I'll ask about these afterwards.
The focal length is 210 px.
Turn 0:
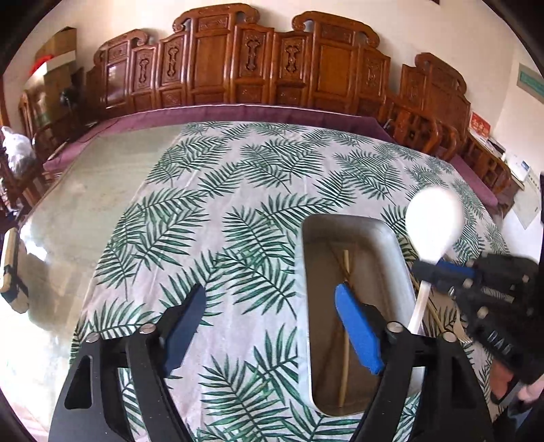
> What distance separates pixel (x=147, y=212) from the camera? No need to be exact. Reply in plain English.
In camera coordinates, pixel (x=147, y=212) has a depth of 0.29 meters.
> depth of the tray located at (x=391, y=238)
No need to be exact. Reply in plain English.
From where the picture was taken, the tray located at (x=391, y=238) is about 0.23 meters away.
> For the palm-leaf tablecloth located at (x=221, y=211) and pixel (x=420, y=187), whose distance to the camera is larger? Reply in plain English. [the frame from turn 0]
In terms of distance to the camera, between the palm-leaf tablecloth located at (x=221, y=211) and pixel (x=420, y=187) the larger belongs to pixel (x=420, y=187).
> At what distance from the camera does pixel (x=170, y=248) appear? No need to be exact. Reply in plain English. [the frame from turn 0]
The camera sees pixel (x=170, y=248) at a depth of 0.25 meters.
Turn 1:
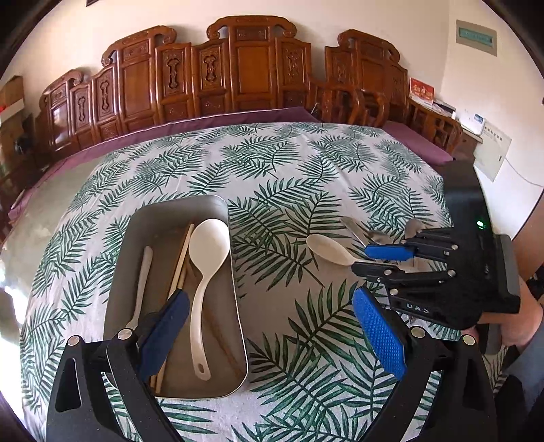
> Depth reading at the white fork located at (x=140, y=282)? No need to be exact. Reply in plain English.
The camera is separated from the white fork located at (x=140, y=282) by 0.20 meters.
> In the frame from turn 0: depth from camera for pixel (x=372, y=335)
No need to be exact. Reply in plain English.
The z-distance from the camera to pixel (x=372, y=335) is 0.07 meters.
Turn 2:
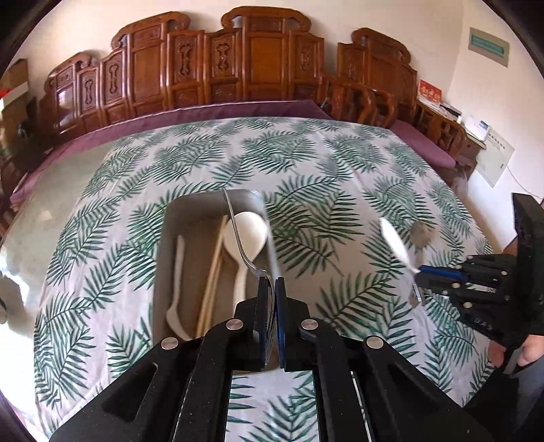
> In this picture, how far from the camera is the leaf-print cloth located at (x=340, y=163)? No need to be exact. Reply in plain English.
The camera sees the leaf-print cloth located at (x=340, y=163) at a depth of 0.42 meters.
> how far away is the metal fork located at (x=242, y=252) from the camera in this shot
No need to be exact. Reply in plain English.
In camera coordinates, the metal fork located at (x=242, y=252) has a depth of 0.24 meters.
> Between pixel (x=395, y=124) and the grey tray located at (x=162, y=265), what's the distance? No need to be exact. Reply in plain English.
The straight-line distance between pixel (x=395, y=124) and the grey tray located at (x=162, y=265) is 1.41 meters.
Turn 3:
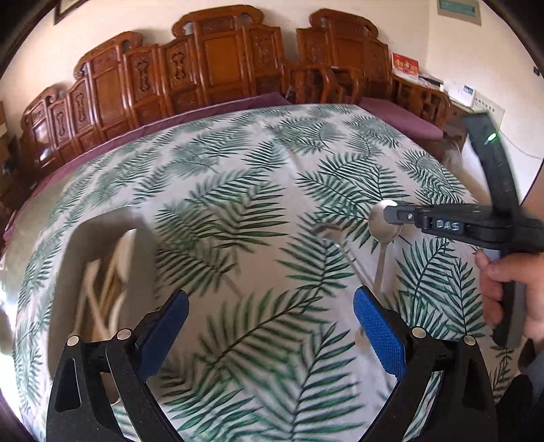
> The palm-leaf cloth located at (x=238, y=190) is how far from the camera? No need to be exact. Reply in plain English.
Measured from the camera, the palm-leaf cloth located at (x=238, y=190) is 0.29 meters away.
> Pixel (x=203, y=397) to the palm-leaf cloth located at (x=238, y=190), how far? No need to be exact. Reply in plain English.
In the real scene, pixel (x=203, y=397) and the palm-leaf cloth located at (x=238, y=190) are separated by 0.25 meters, point to point.
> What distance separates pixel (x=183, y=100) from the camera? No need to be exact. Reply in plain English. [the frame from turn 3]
The image puts pixel (x=183, y=100) at a depth of 0.92 meters.
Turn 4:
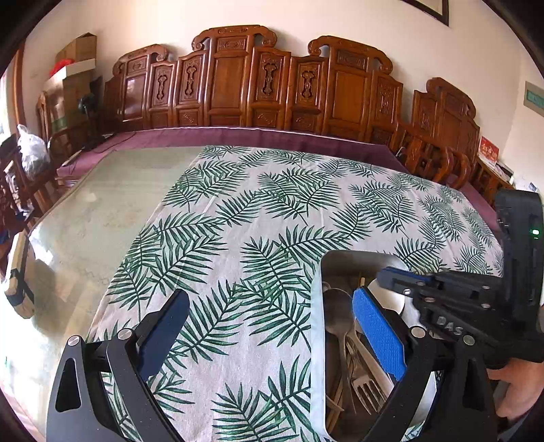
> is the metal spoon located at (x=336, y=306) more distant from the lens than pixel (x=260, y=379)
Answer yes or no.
Yes
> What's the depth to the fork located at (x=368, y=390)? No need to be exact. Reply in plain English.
Measured from the camera, the fork located at (x=368, y=390) is 0.16 meters away.
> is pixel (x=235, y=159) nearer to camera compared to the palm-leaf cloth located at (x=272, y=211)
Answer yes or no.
No
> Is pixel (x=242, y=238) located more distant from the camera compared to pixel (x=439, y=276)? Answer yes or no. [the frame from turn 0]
Yes
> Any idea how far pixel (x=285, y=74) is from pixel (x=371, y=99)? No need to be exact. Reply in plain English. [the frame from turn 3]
Pixel (x=371, y=99) lies at a distance from pixel (x=285, y=74) of about 0.56 meters.
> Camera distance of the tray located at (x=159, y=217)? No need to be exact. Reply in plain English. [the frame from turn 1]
The distance from the camera to the tray located at (x=159, y=217) is 0.23 meters.
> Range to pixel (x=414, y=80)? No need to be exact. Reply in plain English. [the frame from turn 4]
Seen from the camera, pixel (x=414, y=80) lies at a depth of 0.83 meters.
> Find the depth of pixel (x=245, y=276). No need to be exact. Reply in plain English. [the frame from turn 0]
The distance between the lens and pixel (x=245, y=276) is 0.24 meters.
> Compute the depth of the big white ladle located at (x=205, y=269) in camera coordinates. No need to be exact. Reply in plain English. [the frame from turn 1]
The big white ladle located at (x=205, y=269) sits 0.22 meters from the camera.
